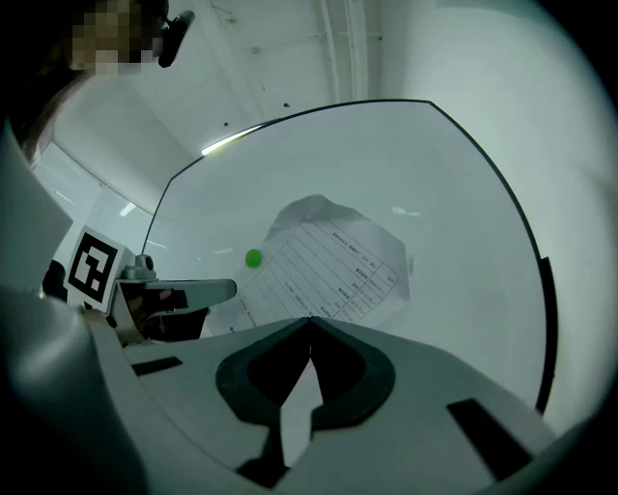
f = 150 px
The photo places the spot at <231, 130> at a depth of 1799 millimeters.
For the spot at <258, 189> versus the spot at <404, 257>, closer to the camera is the spot at <404, 257>.
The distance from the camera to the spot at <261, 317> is 193 millimeters.
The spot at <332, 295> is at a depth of 174 millimeters.
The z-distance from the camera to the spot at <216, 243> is 279 millimeters.
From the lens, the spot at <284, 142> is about 340 millimeters away.
